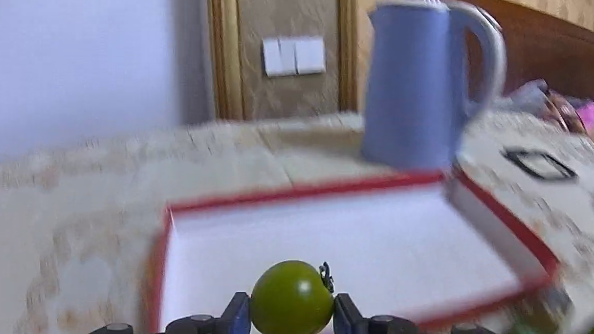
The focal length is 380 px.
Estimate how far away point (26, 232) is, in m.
0.381
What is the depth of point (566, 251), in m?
0.322
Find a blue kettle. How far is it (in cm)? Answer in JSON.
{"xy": [419, 107], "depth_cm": 46.3}
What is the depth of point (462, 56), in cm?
44.4
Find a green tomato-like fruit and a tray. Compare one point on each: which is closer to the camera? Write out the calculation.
Green tomato-like fruit: pixel (291, 299), depth ≈ 13.4 cm
Tray: pixel (425, 248), depth ≈ 34.2 cm
Compare the depths: 13.4 < 34.2
Closer: green tomato-like fruit
